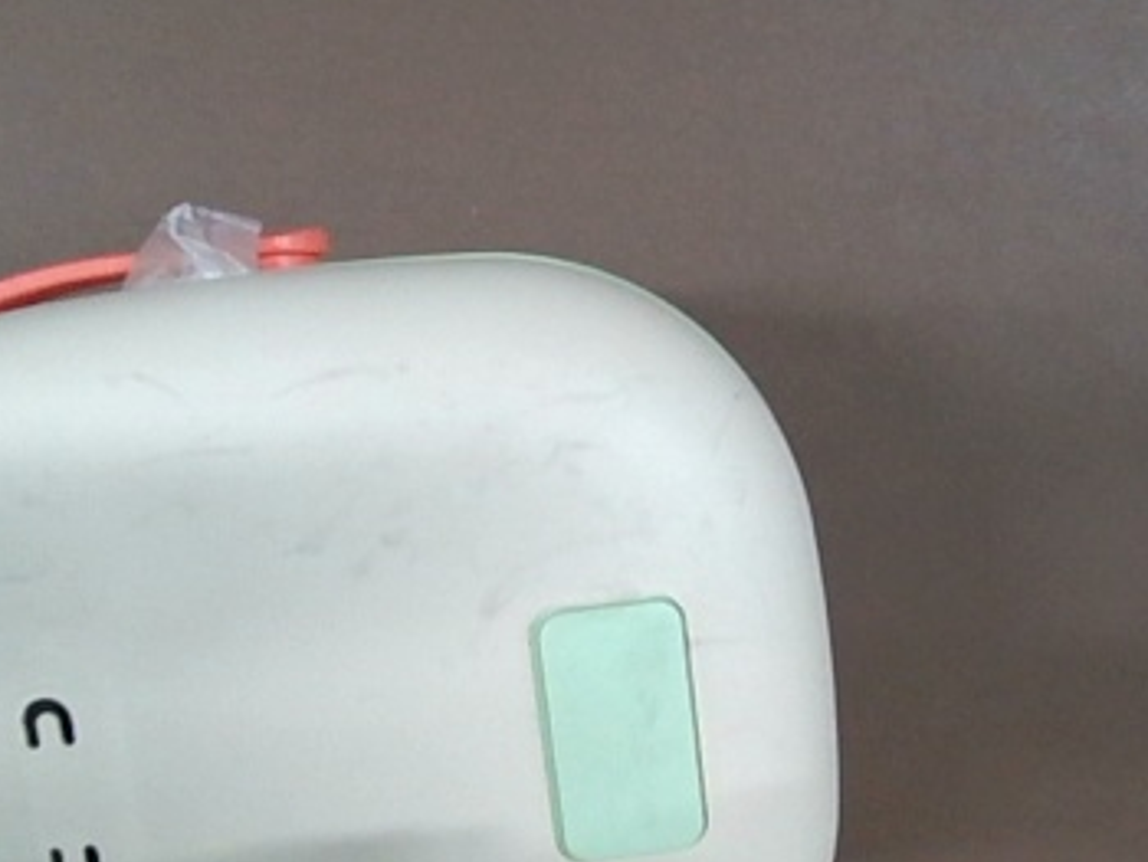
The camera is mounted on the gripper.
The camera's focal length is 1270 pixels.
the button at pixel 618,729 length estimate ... 4.5 cm
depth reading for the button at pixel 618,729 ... 21.1 cm
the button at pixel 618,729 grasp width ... 2.6 cm
